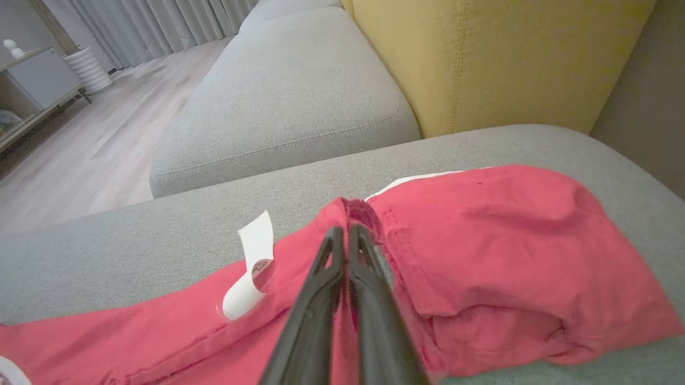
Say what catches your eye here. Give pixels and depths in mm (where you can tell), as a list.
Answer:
- garment (481, 240): 174 mm
- white care label (251, 267)

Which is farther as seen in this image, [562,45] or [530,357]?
[562,45]

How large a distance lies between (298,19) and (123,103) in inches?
72.81

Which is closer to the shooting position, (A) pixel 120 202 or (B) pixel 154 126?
(A) pixel 120 202

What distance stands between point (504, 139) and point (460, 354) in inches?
11.06

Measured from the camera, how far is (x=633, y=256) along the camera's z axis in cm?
16.3

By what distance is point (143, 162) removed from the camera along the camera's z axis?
1.271 metres

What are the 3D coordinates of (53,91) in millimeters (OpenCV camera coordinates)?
(-2262, -960, 1925)

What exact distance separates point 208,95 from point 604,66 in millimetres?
780

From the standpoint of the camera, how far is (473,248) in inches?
6.81

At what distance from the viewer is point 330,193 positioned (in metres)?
0.297

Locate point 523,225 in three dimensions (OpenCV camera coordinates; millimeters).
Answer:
(126, 8, 183)

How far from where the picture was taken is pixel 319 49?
0.712m

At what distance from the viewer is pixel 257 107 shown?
53.5 cm

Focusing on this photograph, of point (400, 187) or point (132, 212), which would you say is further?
point (132, 212)

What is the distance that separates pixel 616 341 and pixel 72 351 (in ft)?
1.238

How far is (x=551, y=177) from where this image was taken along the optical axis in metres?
0.203

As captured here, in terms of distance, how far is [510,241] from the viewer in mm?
174
